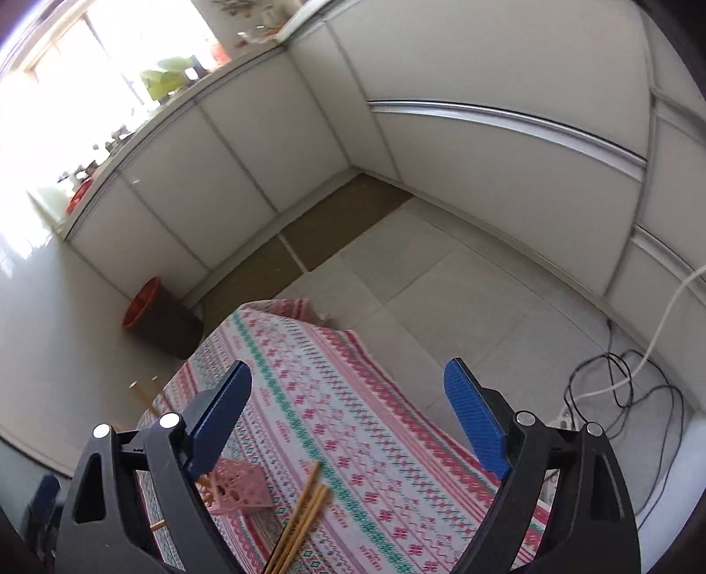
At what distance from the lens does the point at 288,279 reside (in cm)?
97.4

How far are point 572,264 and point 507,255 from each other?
0.227 metres

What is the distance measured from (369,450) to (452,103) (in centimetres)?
60.8

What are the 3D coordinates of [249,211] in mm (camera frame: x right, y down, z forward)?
(-419, -342, 1060)

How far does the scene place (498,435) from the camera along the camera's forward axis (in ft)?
0.204

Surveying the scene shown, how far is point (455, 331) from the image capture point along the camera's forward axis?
0.595 meters

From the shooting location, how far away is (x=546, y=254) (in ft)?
1.589

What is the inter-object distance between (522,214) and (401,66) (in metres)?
0.420

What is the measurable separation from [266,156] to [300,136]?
16.0cm

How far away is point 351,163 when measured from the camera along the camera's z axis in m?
1.131

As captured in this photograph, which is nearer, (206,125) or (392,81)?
(392,81)

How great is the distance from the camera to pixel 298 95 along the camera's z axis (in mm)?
855

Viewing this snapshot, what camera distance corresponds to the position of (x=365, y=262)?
0.855 m

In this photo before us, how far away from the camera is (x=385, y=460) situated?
0.263 m

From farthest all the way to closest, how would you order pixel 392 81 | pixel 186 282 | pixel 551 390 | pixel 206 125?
pixel 186 282, pixel 206 125, pixel 392 81, pixel 551 390

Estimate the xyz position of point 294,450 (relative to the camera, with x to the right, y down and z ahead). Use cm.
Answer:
(-7.3, 21.1, 31.5)

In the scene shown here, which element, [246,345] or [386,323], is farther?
[386,323]
